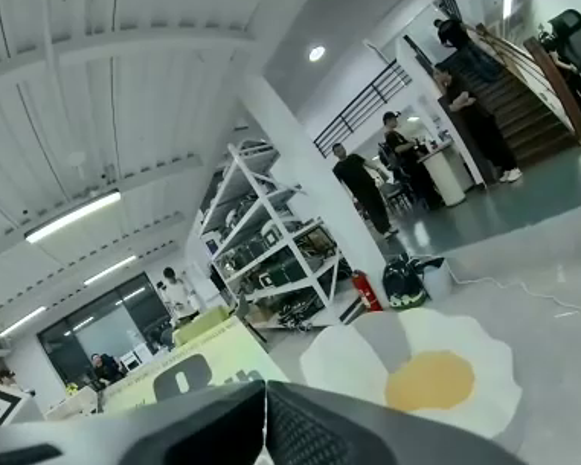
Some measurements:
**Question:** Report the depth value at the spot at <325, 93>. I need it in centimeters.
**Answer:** 826 cm

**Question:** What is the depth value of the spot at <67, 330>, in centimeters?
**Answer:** 385 cm

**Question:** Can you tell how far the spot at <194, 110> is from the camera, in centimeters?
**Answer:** 263 cm

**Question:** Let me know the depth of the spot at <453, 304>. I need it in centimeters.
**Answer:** 152 cm

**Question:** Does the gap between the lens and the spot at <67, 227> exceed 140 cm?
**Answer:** Yes

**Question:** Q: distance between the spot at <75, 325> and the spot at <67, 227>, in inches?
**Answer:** 132 in

